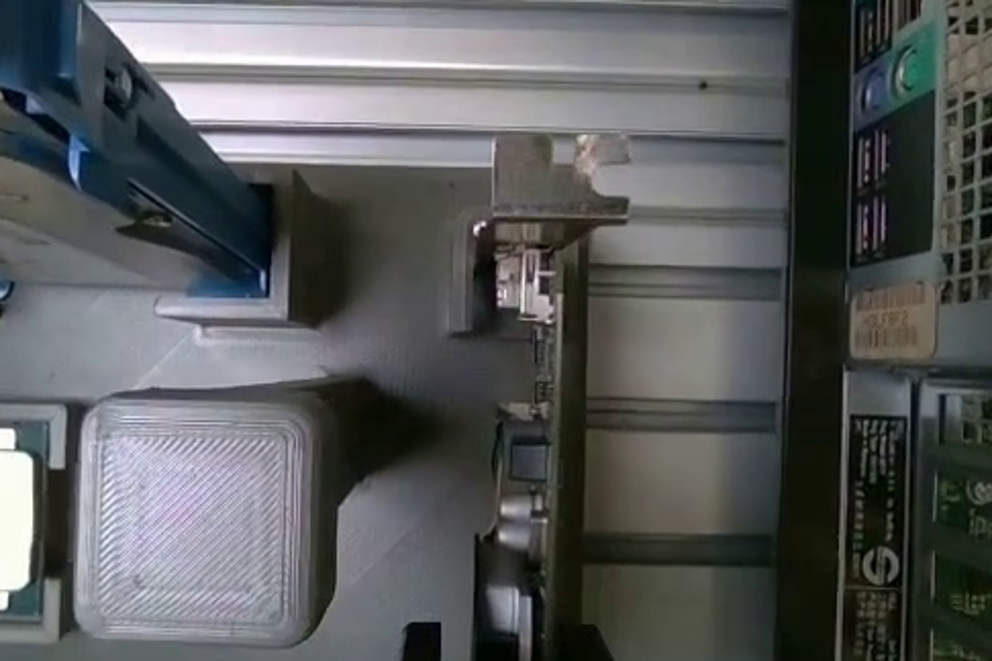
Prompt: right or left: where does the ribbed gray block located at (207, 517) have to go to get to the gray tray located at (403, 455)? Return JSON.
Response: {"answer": "right"}

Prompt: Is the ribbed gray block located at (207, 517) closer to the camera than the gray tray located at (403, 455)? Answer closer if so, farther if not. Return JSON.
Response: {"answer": "closer"}

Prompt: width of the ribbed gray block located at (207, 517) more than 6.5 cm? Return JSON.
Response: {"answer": false}

